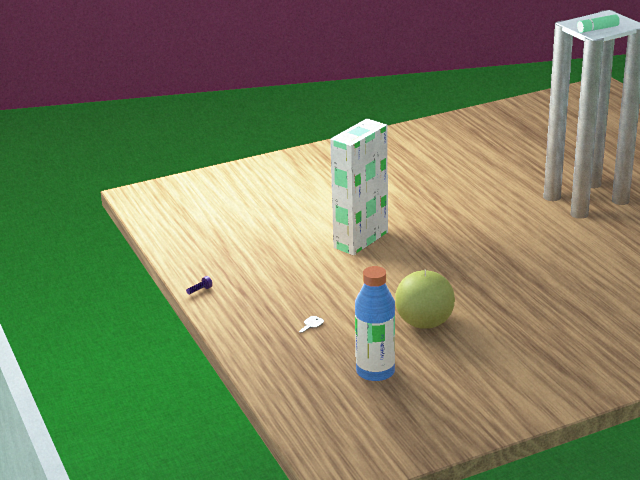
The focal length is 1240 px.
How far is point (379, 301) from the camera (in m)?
1.601
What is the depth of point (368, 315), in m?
1.605
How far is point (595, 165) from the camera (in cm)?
209.0
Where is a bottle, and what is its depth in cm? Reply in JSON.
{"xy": [375, 327], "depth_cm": 161.3}
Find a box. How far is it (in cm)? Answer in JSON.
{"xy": [359, 185], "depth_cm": 189.5}
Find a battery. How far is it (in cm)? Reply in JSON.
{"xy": [598, 23], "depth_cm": 189.3}
